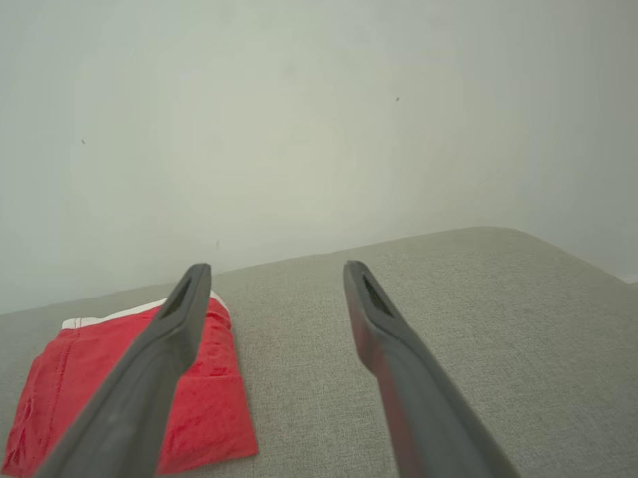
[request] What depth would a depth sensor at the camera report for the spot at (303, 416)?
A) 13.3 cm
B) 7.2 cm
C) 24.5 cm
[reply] C)
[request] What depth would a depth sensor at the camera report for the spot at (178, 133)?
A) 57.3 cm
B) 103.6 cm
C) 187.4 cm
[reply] A)
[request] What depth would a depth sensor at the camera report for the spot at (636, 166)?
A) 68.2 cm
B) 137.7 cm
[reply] A)
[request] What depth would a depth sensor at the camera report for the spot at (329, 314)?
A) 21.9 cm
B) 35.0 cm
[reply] B)
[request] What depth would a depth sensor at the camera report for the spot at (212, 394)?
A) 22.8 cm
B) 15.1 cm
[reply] A)
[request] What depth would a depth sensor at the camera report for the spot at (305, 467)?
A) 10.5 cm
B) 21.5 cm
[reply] B)
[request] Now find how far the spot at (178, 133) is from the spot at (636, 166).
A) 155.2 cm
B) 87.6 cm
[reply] B)
